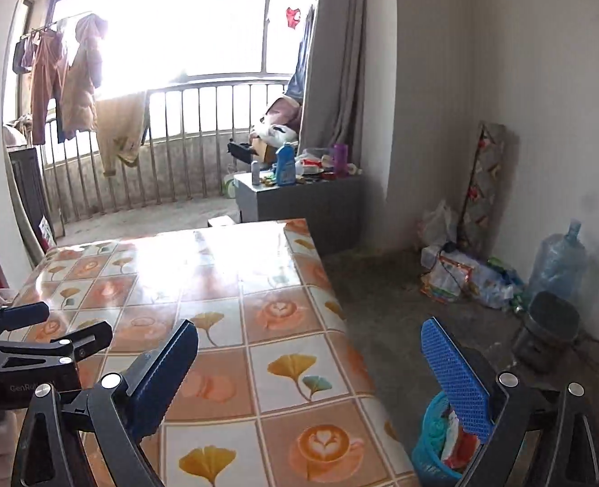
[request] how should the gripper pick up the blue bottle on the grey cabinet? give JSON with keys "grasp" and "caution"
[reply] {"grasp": "close the fingers around the sides of the bottle's body and keep it upright", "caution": "avoid knocking the other items crowded around it, and don't squeeze too hard in case it leaks"}
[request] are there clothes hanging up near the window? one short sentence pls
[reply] Yes, several clothes are hanging near the window.
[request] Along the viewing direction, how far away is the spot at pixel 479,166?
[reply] about 1.124 metres
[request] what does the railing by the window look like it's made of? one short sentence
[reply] The railing looks like it's made of metal bars.
